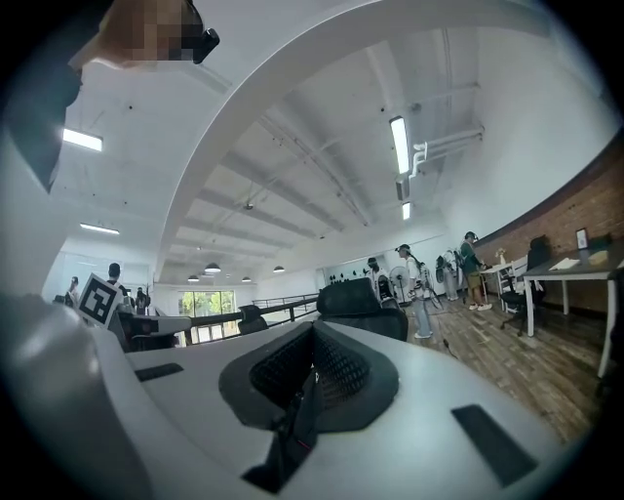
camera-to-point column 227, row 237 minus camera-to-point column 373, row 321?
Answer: 4.77 metres.
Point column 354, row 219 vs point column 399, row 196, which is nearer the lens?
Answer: Point column 399, row 196.
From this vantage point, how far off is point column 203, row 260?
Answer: 6.28 metres.
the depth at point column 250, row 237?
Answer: 5.76 metres.
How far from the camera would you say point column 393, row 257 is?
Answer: 5.38 metres.
